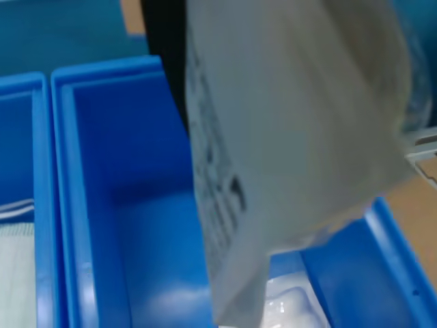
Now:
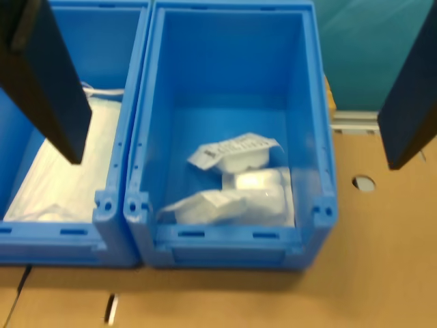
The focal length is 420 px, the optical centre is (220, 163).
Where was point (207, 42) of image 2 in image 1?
[149, 115]
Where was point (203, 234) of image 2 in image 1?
out of view
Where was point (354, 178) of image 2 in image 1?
hidden
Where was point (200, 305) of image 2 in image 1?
out of view
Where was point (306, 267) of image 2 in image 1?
out of view
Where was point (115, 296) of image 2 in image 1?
out of view
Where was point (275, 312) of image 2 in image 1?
out of view
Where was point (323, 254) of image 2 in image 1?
out of view
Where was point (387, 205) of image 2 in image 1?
out of view
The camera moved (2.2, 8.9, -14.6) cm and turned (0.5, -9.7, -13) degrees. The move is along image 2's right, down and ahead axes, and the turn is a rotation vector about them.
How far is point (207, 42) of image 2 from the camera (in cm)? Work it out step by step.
Same point in image 1: (149, 115)
Lens distortion: small
Without the rotation = (149, 115) rotated by (-0.5, 9.7, 13) degrees = (232, 113)
Shift in y = 113 - 42 = 71 px
Pixels from centre = 113 - 163 = -50 px
Depth = (focal length · move down - pixels from centre · move ahead) / shift = (420 · 8.9 - (-50) · (-14.6)) / 71 = (3738 - 730) / 71 = 3008 / 71 = 42.4 cm
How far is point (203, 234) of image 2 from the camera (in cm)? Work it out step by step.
Same point in image 1: out of view, so can't triangulate
Depth ≈ 34.2 cm
